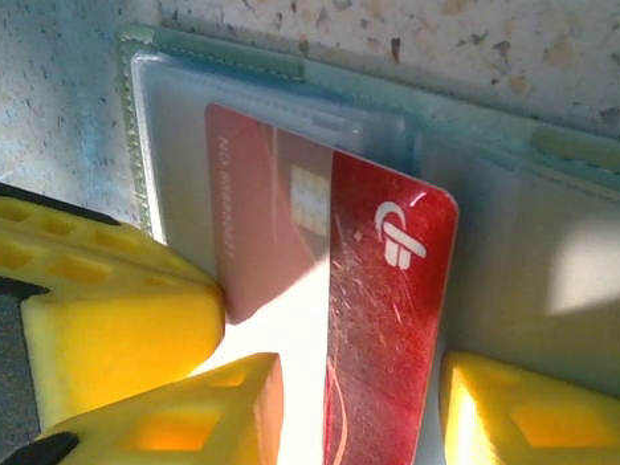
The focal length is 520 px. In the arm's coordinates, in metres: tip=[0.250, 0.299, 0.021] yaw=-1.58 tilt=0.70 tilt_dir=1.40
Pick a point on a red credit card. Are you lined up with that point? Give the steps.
Red credit card: at (333, 243)
Where the gripper would land, going straight down: (362, 377)
Offset right in the image ≈ -0.005 m
Offset up in the image ≈ 0.026 m
Image right, in the arm's axes = (cos(yaw), sin(yaw)) = (cos(-1.58), sin(-1.58)) = (-0.009, -1.000)
Image up, in the arm's axes = (-sin(yaw), cos(yaw)) = (1.000, -0.009)
Move = offset right × image right + offset up × image up = -0.005 × (-0.009, -1.000) + 0.026 × (1.000, -0.009) = (0.026, 0.005) m
Goal = tip + move = (0.250, 0.299) + (0.026, 0.005) = (0.276, 0.304) m
Distance to move = √(0.026² + 0.005²) = 0.026 m
Lined up (within 0.02 m)? 0.026 ≥ 0.02, so no
